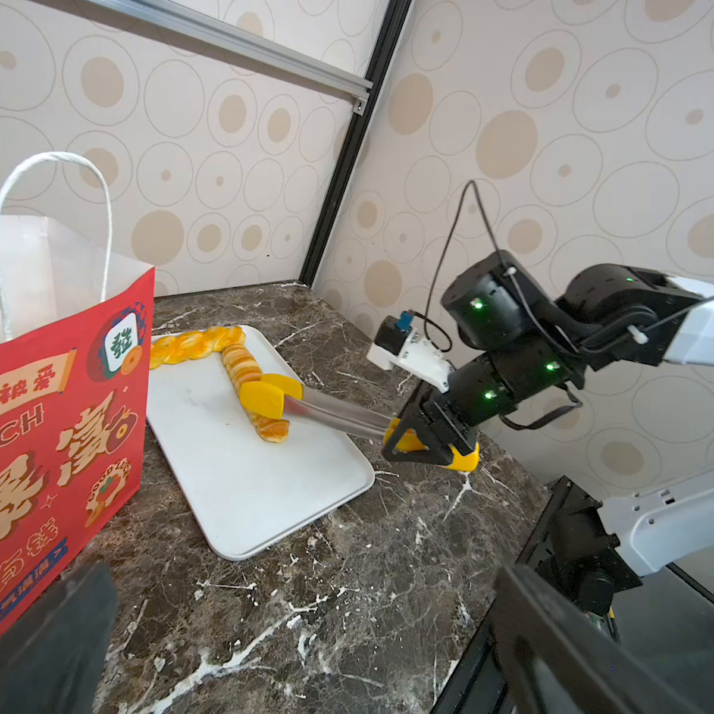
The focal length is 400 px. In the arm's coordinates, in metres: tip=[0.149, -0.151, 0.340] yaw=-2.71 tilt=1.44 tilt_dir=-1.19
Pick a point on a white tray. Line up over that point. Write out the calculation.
White tray: pixel (257, 489)
Going straight down, the gripper lands: below the image
Offset right in the image ≈ 0.046 m
Offset up in the image ≈ 0.282 m
Image right, in the arm's axes = (cos(yaw), sin(yaw)) = (cos(-2.71), sin(-2.71)) = (-0.908, -0.418)
Image up, in the arm's axes = (-sin(yaw), cos(yaw)) = (0.418, -0.908)
Move = offset right * image right + offset up * image up = 0.046 * (-0.908, -0.418) + 0.282 * (0.418, -0.908) = (0.076, -0.275) m
New position = tip + move = (0.149, -0.151) + (0.076, -0.275) = (0.225, -0.426) m
Distance to move = sqrt(0.076^2 + (-0.275)^2) = 0.285 m
Lined up before the move (within 0.02 m)? 0.285 >= 0.02, so no
